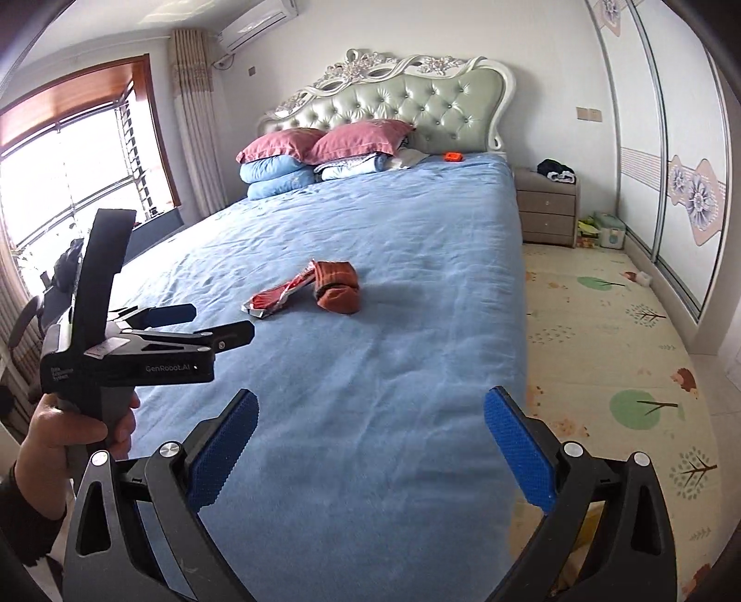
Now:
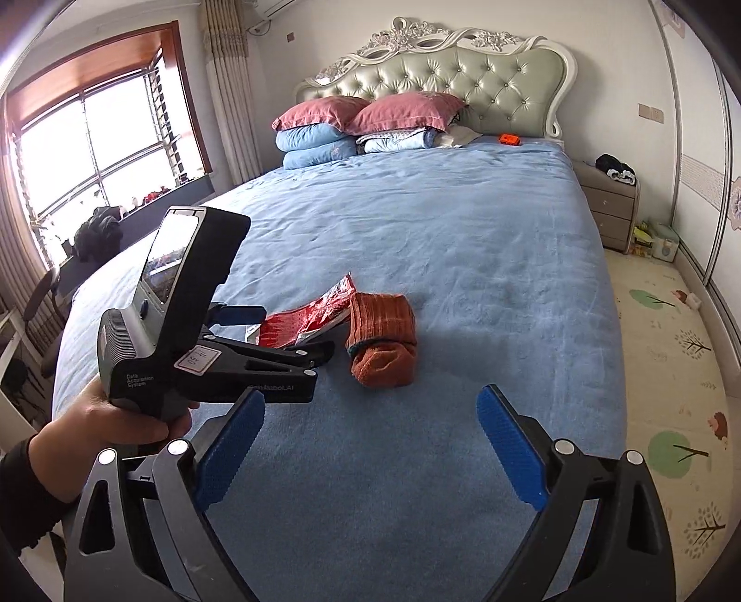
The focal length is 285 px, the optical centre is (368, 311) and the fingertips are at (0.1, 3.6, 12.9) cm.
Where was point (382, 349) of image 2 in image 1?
[336, 288]
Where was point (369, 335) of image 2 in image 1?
[327, 282]
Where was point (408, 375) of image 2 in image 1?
[354, 303]
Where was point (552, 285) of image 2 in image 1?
[461, 253]
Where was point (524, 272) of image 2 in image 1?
[442, 248]
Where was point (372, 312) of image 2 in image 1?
[328, 270]
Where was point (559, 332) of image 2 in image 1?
[461, 277]
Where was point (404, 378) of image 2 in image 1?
[352, 306]
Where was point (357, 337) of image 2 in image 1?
[320, 284]
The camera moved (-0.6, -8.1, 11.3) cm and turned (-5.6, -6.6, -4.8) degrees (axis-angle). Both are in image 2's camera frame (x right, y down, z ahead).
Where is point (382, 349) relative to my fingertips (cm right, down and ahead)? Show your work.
In image 1: (336, 288)
Lens distortion: small
With the camera's turn undone = (336, 288) rotated by (5.6, 6.6, 4.8) degrees = (372, 259)
Disparity in y = 259 - 349 = -90 px
Pixels from centre = 259 - 311 = -52 px
Depth = (focal length × move down - pixels from centre × move ahead) / disparity = (285 × (-8.1) - (-52) × 11.3) / (-90) = (-2308.5 - (-587.6)) / (-90) = -1720.9 / (-90) = 19.1 cm
Right of the camera = (x - centre x) × depth / focal length = (382 - 368) × 19.1 / 285 = 0.9 cm
Down from the camera = (y - centre y) × depth / focal length = (349 - 311) × 19.1 / 285 = 2.5 cm
Offset = (right, down, depth) - fingertips = (0.9, 2.5, 19.1) - (0.1, 3.6, 12.9) = (0.8, -1.1, 6.2) cm
Between the fingers? no
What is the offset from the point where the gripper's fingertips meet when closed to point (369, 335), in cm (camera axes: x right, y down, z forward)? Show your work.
In image 1: (327, 282)
Lens distortion: small
With the camera's turn undone = (327, 282) rotated by (5.6, 6.6, 4.8) degrees = (363, 252)
Disparity in y = 252 - 335 = -83 px
Pixels from centre = 252 - 311 = -59 px
Depth = (focal length × move down - pixels from centre × move ahead) / disparity = (285 × (-8.1) - (-59) × 11.3) / (-83) = (-2308.5 - (-666.7)) / (-83) = -1641.8 / (-83) = 19.8 cm
Right of the camera = (x - centre x) × depth / focal length = (369 - 368) × 19.8 / 285 = 0.1 cm
Down from the camera = (y - centre y) × depth / focal length = (335 - 311) × 19.8 / 285 = 1.7 cm
Offset = (right, down, depth) - fingertips = (0.1, 1.7, 19.8) - (0.1, 3.6, 12.9) = (0.0, -1.9, 6.9) cm
Between the fingers? no
